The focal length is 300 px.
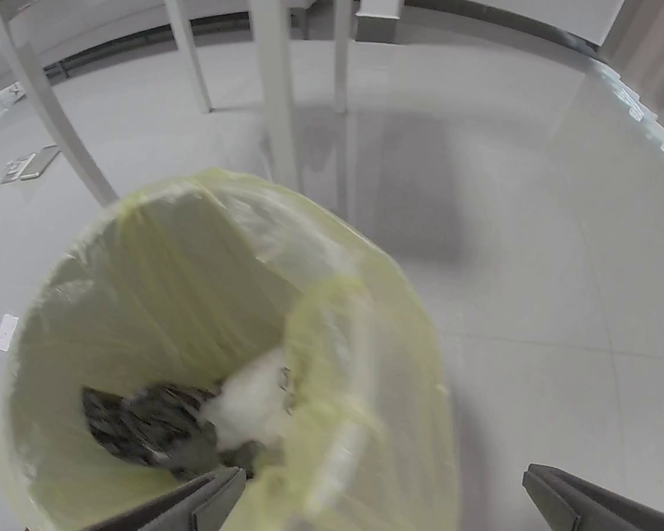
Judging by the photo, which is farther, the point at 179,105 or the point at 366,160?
the point at 179,105

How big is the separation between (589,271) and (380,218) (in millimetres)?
383

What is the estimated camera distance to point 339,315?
0.14 m

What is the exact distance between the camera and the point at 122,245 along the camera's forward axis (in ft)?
0.62

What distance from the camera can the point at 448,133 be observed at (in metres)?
0.63

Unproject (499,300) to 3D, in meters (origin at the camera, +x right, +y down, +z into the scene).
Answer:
(0.242, 0.044, 0.397)

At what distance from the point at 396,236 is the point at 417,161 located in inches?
7.79

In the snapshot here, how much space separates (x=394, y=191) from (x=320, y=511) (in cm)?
49.8

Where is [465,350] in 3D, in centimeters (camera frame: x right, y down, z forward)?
(17.2, 10.7, 35.8)

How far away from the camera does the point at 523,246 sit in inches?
17.68

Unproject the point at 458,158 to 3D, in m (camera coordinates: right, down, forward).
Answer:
(0.247, -0.225, 0.578)

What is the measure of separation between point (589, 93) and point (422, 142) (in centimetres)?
96.7

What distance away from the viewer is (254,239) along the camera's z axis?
0.18 meters

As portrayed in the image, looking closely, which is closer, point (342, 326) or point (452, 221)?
point (342, 326)

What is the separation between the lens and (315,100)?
71.4 cm

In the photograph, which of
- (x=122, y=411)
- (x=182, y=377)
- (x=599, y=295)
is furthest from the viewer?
(x=599, y=295)

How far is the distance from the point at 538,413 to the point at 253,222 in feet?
1.29

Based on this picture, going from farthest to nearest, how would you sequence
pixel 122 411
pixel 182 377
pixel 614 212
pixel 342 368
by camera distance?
pixel 614 212, pixel 182 377, pixel 122 411, pixel 342 368

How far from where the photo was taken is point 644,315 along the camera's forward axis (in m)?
0.36

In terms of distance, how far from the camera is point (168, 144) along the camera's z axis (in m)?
0.66

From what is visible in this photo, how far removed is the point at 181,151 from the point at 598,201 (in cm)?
91.8

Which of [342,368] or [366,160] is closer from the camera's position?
[342,368]

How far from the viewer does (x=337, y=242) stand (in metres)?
0.16
